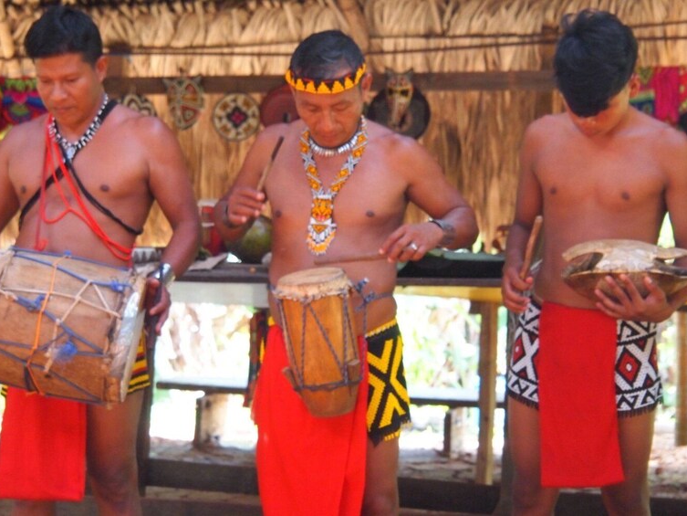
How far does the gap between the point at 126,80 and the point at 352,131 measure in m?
3.18

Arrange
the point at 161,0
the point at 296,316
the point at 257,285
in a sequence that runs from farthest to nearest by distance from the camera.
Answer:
the point at 161,0 > the point at 257,285 > the point at 296,316

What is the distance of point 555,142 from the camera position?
13.5 feet

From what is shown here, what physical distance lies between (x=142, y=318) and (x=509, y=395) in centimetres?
127

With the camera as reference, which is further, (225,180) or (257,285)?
(225,180)

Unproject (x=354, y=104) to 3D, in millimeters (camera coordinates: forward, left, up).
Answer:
(3961, -35, 496)

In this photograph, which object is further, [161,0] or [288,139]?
[161,0]

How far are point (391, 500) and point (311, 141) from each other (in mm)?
1228

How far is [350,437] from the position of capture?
394 centimetres

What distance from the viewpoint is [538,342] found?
4.08 m

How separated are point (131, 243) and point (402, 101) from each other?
258 cm

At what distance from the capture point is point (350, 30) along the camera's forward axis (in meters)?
6.43

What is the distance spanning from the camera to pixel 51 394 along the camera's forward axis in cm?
376

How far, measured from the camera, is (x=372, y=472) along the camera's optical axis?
3.99 metres

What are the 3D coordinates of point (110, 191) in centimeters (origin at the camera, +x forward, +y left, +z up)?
(406, 77, 22)

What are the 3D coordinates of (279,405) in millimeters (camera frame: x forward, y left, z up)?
(4016, 209, -482)

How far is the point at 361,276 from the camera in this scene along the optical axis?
3.95 meters

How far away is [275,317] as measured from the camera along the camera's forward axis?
4020 millimetres

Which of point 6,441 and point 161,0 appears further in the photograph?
point 161,0

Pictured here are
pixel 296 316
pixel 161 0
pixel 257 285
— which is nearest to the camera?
pixel 296 316

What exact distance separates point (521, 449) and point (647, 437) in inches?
16.1

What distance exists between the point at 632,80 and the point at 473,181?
111 inches

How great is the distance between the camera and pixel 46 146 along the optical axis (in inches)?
163
